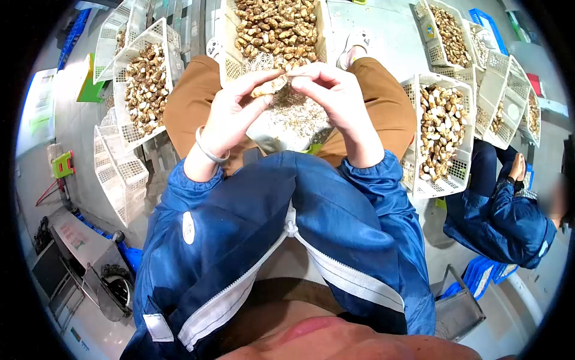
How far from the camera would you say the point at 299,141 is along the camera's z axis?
2.772 feet

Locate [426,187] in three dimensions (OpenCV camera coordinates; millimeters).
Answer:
(539, 25, 639)

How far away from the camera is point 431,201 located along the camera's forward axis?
3.174 feet

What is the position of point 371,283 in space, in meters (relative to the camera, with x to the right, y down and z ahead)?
(0.048, 0.066, 0.099)

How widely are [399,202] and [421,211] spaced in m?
0.922

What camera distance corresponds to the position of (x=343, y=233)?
0.514 ft

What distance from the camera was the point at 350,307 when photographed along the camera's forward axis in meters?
0.096

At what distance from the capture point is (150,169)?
679 millimetres

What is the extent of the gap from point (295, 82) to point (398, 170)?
215 mm

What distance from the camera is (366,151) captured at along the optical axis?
0.265 metres

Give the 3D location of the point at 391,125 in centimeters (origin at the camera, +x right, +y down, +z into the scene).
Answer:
(23.4, -13.7, 40.3)

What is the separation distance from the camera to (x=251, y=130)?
0.832 metres

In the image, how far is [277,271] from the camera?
0.489ft

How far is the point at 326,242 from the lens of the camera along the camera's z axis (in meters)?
0.140

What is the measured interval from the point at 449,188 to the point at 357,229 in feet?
2.439

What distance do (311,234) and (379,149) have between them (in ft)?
0.646
